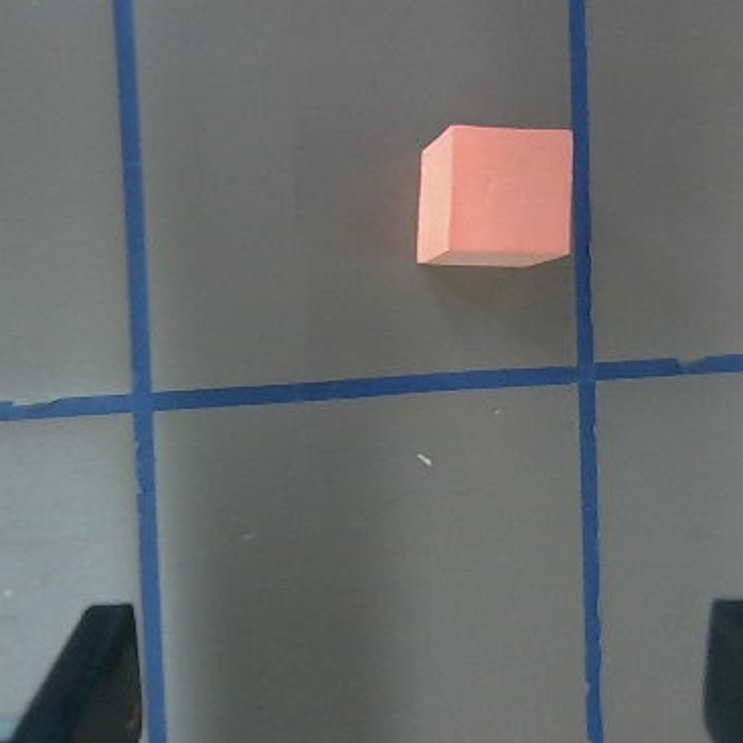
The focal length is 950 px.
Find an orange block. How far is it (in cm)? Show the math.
Location: (494, 183)
Endpoints: (421, 194), (569, 199)
Apparent size = sqrt((569 - 421)**2 + (199 - 194)**2) = 148 px
Actual size ~ 7.5 cm
Distance = focal length * actual size / apparent size = 950 * 7.5 / 148 = 48.1 cm
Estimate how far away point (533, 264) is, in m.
0.492
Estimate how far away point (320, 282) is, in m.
0.497
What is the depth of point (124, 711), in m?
0.136
